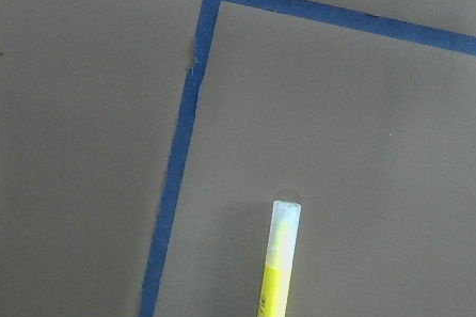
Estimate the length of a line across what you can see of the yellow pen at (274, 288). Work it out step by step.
Real span: about 1.4 cm
Opposite edges: (262, 287), (287, 290)
Apparent span = sqrt((287 - 262)^2 + (290 - 287)^2) = 25 px
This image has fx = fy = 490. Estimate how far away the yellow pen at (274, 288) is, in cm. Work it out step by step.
Distance from the camera = focal length * real span / apparent span = 490 * 1.4 / 25 = 27.4 cm
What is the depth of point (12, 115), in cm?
28.0
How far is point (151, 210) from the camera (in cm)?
28.4
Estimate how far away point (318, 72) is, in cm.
27.8
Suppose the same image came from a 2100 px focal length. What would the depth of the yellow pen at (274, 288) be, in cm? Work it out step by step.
Distance from the camera = focal length * real span / apparent span = 2100 * 1.4 / 25 = 117.6 cm
